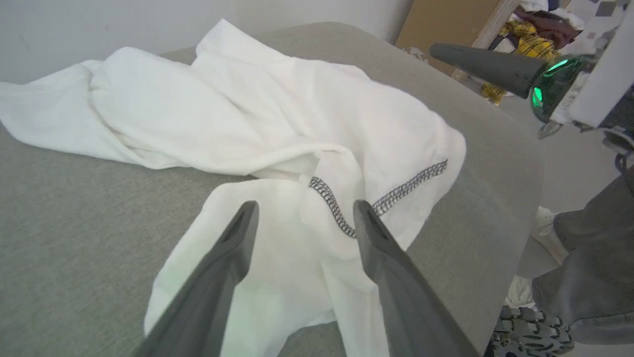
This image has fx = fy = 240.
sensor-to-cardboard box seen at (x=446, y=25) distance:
82 cm
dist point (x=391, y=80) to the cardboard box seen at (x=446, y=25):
68 cm
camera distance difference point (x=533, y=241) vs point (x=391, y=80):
31 cm
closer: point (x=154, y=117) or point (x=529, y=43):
point (x=154, y=117)
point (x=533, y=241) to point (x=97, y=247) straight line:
93 cm
